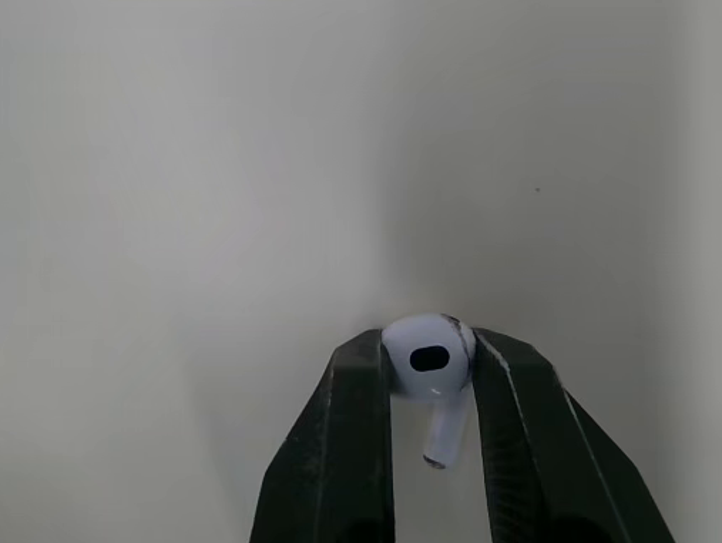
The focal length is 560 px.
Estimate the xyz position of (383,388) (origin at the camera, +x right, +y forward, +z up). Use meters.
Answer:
(0.003, 0.074, -0.016)

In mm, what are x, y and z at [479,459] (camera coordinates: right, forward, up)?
(22, 102, -35)

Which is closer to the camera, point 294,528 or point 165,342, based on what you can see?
point 294,528

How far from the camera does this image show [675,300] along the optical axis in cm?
10.1

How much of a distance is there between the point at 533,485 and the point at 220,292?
6.4cm

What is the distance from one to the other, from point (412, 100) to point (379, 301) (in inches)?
1.40

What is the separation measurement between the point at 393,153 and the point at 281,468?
0.054 metres

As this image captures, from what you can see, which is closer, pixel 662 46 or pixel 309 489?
pixel 309 489

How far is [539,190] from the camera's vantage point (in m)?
0.097

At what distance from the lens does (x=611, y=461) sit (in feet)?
0.208

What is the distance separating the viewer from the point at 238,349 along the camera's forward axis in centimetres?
10.5

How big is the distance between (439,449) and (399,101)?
6.2 cm

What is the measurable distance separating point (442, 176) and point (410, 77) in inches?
0.67

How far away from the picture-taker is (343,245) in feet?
0.328

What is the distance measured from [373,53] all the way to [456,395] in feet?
0.192

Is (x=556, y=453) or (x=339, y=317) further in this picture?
(x=339, y=317)

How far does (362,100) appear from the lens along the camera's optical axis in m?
0.093

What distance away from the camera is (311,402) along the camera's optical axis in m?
0.075

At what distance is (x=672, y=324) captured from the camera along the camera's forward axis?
0.102 meters

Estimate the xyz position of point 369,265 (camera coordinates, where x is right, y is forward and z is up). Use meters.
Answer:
(0.002, 0.101, 0.001)

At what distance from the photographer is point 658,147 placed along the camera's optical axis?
0.310ft
